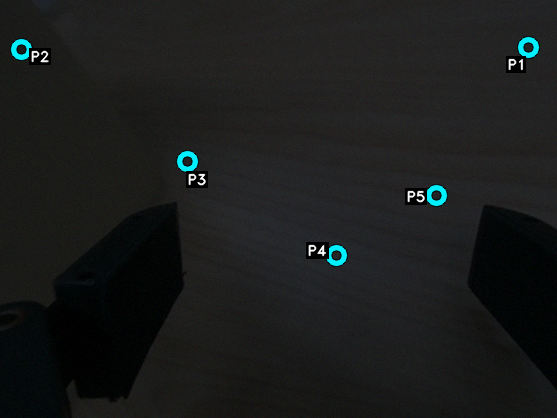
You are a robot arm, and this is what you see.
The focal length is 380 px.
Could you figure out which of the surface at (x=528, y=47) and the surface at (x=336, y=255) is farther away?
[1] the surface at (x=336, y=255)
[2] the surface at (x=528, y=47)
2
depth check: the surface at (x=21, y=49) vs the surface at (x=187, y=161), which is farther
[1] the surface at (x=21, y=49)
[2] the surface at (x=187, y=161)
2
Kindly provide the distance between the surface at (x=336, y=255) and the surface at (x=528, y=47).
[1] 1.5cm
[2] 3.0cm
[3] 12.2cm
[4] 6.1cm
3
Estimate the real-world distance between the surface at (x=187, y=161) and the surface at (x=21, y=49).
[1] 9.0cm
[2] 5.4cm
1
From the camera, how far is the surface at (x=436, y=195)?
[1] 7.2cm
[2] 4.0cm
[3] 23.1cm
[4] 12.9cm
4
